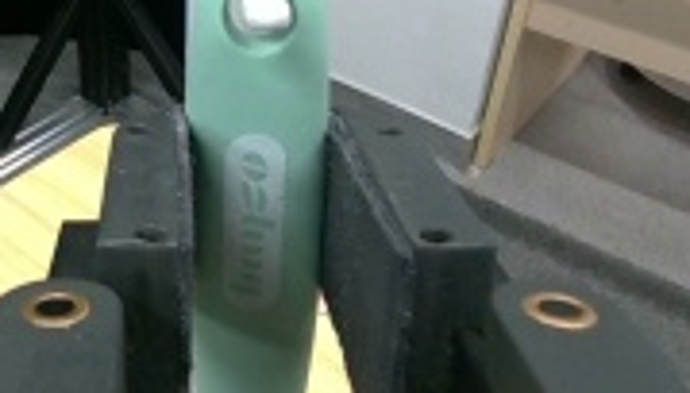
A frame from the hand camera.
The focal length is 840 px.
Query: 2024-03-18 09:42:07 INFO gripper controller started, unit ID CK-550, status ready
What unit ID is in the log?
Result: The unit ID in the log is CK-550.
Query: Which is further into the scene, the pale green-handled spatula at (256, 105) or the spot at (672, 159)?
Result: spot at (672, 159)
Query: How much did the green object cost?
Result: Can't tell from the photo.
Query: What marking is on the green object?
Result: Raised lettering in a rounded panel
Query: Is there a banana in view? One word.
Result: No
